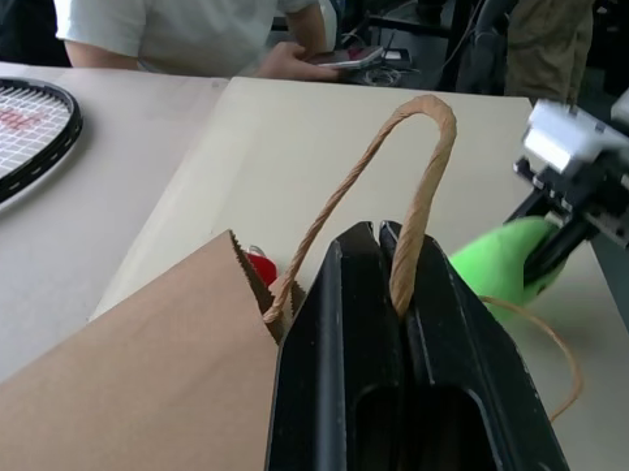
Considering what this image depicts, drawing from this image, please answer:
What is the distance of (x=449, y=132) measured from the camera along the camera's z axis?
9.0 centimetres

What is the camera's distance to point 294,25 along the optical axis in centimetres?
95.1

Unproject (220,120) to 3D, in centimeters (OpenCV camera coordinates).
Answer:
(-10.7, -13.2, 58.3)

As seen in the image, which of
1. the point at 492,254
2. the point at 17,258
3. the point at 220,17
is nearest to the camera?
the point at 492,254

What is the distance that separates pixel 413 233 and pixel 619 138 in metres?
0.27

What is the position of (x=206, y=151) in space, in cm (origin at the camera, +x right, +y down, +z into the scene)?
(-11.2, -8.8, 53.1)

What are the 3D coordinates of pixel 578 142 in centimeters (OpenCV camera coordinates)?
(14.9, -5.3, 27.8)

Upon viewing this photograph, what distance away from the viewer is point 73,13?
67.5 centimetres

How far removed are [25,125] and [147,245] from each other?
0.795 feet

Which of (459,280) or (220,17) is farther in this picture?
(220,17)

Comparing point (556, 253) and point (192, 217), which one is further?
point (192, 217)

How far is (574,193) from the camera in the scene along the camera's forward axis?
285 millimetres

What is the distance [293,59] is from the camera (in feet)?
2.74

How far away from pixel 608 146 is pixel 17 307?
40.4cm

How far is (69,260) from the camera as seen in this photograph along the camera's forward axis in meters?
0.41

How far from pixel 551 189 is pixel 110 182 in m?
0.39

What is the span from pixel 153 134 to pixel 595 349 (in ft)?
1.52

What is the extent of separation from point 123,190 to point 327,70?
451 mm

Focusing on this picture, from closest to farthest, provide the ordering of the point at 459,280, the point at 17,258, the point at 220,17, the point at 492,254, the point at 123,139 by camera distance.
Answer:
the point at 459,280, the point at 492,254, the point at 17,258, the point at 123,139, the point at 220,17

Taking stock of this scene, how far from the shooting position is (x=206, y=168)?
507 millimetres

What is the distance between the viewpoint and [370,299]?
2.62 inches

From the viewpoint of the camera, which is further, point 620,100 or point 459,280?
point 620,100

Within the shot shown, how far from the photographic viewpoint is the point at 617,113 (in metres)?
0.32
